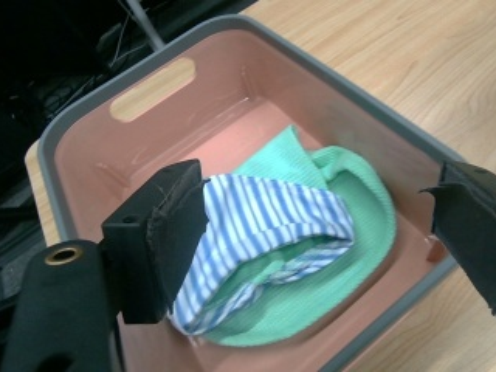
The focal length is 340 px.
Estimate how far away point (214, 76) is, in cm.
31.4
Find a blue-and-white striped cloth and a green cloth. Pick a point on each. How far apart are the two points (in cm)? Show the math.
Blue-and-white striped cloth: at (268, 213), depth ≈ 23.6 cm
Green cloth: at (293, 304), depth ≈ 22.4 cm
Gap in the image plane ≈ 6.3 cm
Depth gap = 23.6 - 22.4 = 1.2 cm
Total distance = sqrt(gap in the image plane^2 + depth gap^2) = sqrt(6.3^2 + 1.2^2) = 6.4 cm
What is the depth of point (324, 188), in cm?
25.0
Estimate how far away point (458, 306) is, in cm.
21.1
